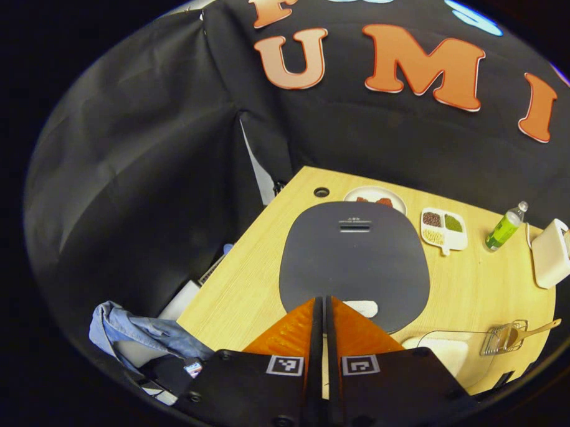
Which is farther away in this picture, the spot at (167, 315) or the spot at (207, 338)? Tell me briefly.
Farther: the spot at (167, 315)

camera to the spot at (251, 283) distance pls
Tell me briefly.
It's roughly 0.482 m from the lens.

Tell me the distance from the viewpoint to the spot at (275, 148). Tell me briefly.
Its depth is about 1.058 m.

